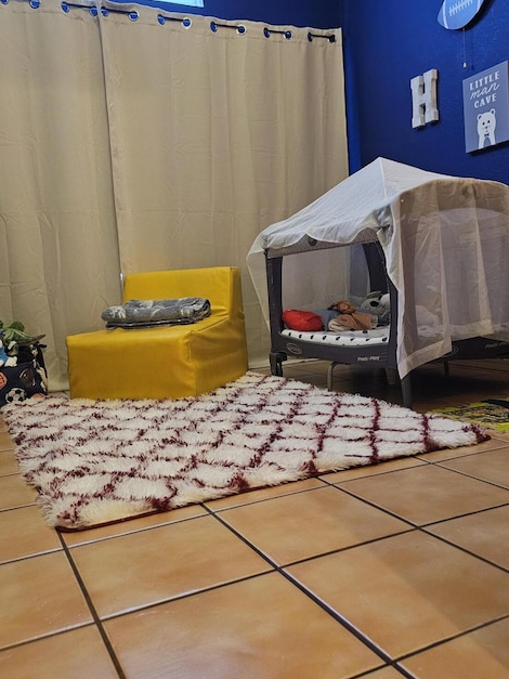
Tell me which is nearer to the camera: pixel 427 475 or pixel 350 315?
pixel 427 475

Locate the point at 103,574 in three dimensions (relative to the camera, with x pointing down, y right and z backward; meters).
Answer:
(0.45, -0.29, -1.20)

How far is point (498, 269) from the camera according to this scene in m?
2.54

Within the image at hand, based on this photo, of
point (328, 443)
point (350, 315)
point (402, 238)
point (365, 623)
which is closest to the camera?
point (365, 623)

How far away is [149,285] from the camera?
139 inches

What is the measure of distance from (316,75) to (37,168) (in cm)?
195

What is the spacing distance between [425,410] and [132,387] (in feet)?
4.30

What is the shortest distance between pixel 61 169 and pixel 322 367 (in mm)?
1923

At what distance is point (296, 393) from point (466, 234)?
99cm

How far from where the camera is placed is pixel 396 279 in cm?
231

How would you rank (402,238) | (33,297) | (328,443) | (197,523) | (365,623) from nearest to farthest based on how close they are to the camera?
(365,623), (197,523), (328,443), (402,238), (33,297)

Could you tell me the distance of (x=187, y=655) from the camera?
0.92 metres

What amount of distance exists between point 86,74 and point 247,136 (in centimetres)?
104

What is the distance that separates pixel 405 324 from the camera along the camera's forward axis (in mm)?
2323

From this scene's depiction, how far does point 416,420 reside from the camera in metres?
2.16

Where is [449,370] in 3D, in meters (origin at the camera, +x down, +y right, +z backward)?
(0.17, 1.04, -3.31)

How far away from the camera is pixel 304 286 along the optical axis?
3.36 metres

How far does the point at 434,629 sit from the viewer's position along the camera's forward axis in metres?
0.95

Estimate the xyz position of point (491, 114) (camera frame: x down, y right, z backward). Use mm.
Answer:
(-1142, 1200, -3124)

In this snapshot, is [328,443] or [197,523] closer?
[197,523]

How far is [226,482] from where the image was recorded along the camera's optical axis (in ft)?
5.39

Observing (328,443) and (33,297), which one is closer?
(328,443)

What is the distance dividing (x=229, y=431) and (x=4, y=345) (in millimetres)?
1525
